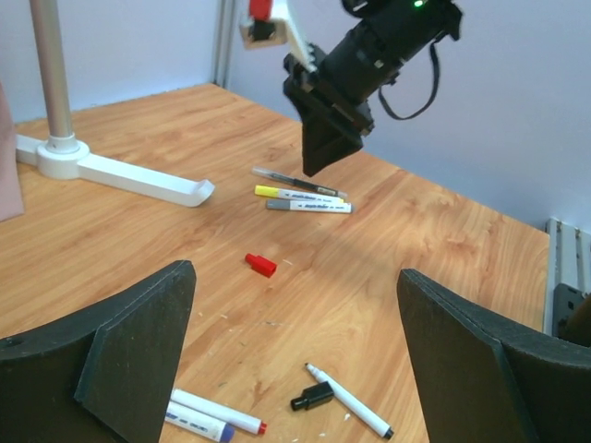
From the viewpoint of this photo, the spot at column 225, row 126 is 0.689 meters away.
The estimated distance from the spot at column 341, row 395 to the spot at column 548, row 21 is 0.602 meters.
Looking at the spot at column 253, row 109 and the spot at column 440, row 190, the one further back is the spot at column 253, row 109.
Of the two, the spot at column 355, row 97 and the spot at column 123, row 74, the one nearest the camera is the spot at column 355, row 97.
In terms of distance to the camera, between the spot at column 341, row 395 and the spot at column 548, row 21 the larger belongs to the spot at column 548, row 21.
